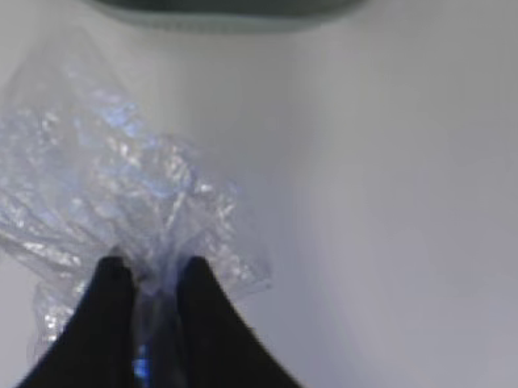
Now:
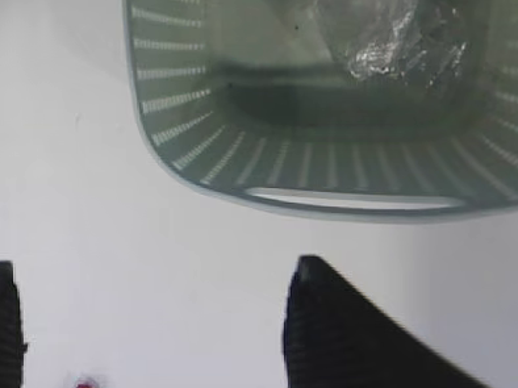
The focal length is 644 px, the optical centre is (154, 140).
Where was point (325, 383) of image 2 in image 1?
on the gripper
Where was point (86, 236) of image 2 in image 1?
out of view
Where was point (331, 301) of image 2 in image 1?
on the gripper
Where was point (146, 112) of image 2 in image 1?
out of view
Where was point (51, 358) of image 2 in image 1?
out of view
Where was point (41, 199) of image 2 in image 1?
out of view
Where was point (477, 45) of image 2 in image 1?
out of view
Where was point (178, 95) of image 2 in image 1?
out of view
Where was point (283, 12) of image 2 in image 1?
out of view
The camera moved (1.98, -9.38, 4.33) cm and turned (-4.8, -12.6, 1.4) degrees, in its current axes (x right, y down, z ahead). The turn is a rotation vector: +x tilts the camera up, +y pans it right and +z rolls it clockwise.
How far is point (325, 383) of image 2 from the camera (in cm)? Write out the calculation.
Same point in image 1: it moves with the camera, so can't triangulate
Depth ≈ 9.7 cm
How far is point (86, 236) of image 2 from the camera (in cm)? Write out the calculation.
Same point in image 1: out of view, so can't triangulate
Depth ≈ 33.3 cm
